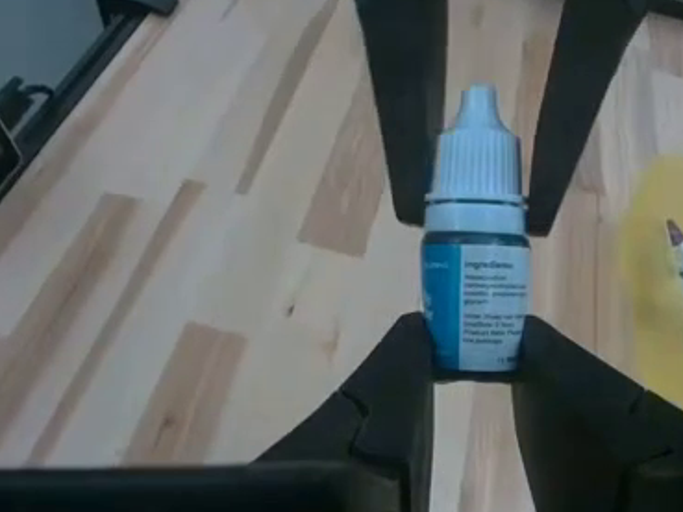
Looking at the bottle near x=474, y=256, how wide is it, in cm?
roughly 1.7 centimeters

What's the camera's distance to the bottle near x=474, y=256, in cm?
That's 9.7 centimeters.

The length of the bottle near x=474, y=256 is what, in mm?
I'd put the bottle near x=474, y=256 at 50 millimeters.

